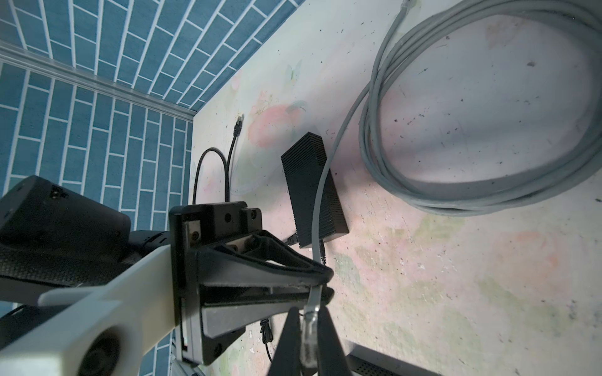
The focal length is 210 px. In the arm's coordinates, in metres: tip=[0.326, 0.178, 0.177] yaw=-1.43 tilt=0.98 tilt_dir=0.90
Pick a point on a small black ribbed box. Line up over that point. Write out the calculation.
Small black ribbed box: at (304, 158)
Spot straight below the gripper: (423, 274)
Error right in the image ≈ -0.130 m
Error up in the image ≈ 0.137 m
Image right, in the arm's axes = (cos(yaw), sin(yaw)) = (cos(-1.43), sin(-1.43)) = (0.140, -0.990)
Image up, in the arm's axes = (-sin(yaw), cos(yaw)) = (0.990, 0.140)
Move = error right · image right + error up · image up = -0.130 · (0.140, -0.990) + 0.137 · (0.990, 0.140) = (0.117, 0.148) m
Goal = tip + move = (0.326, 0.178) + (0.117, 0.148) = (0.443, 0.326) m
Distance to move = √(0.117² + 0.148²) = 0.189 m
Lined up already (within 0.02 m)? 0.189 ≥ 0.02, so no
